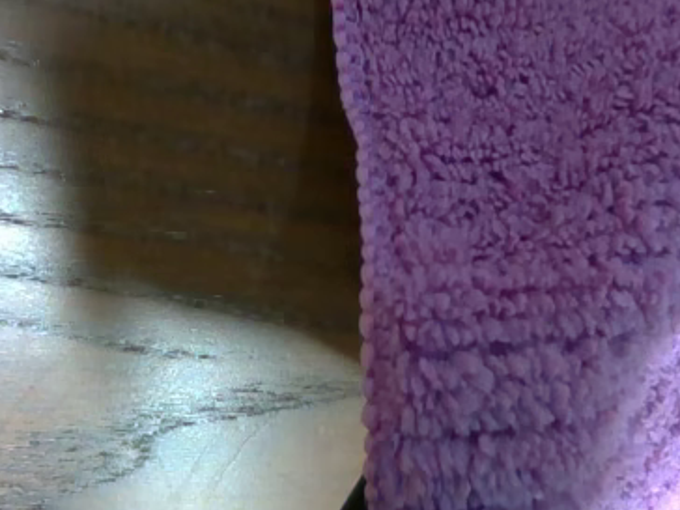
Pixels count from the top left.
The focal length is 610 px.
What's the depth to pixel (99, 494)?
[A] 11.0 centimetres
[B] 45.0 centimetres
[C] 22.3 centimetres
[A] 11.0 centimetres
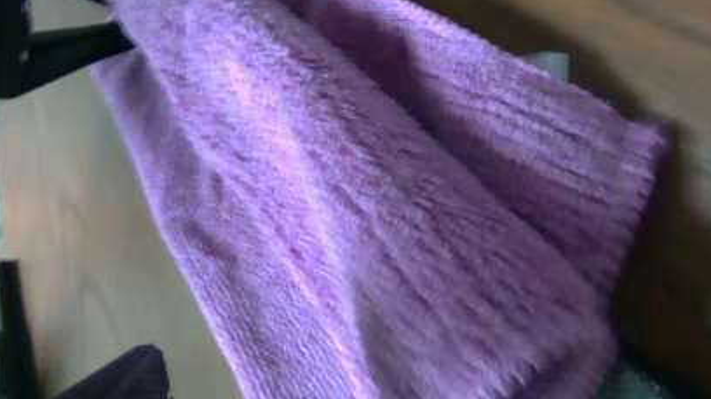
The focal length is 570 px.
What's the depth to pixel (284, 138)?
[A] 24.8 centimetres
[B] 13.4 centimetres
[B] 13.4 centimetres
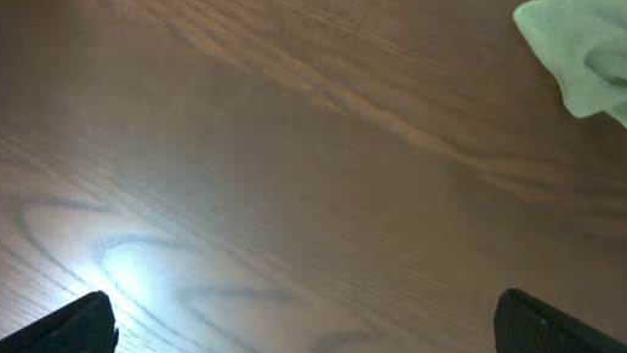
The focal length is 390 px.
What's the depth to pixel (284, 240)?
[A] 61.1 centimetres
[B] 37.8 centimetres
[B] 37.8 centimetres
